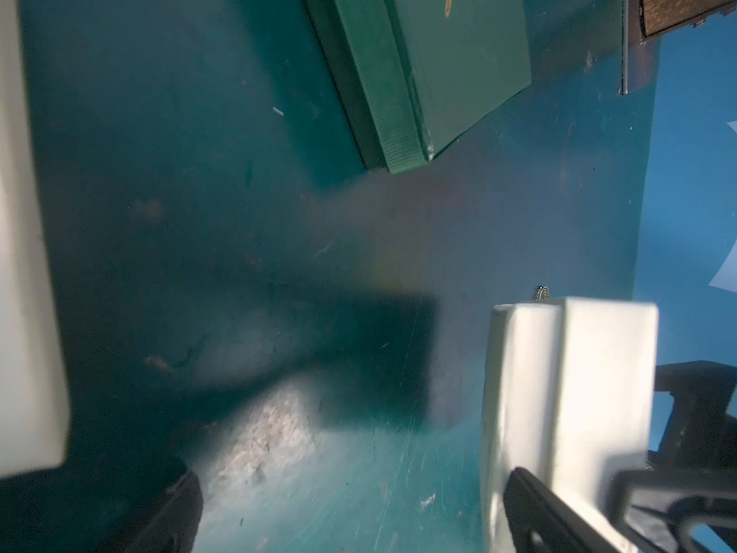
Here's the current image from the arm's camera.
Operator: Straight-line distance, the surface at (72,373) to the surface at (70,316) (centimeters)?
Robot: 1.3 cm
Operator: Depth reading at the surface at (599,272) (centimeters)?
Robot: 35.9 cm
Operator: Depth of the surface at (72,373) from the viewer (centimeters)?
Robot: 7.0 cm
Operator: distance from camera to the surface at (187,344) (centimeters)?
Robot: 8.7 cm
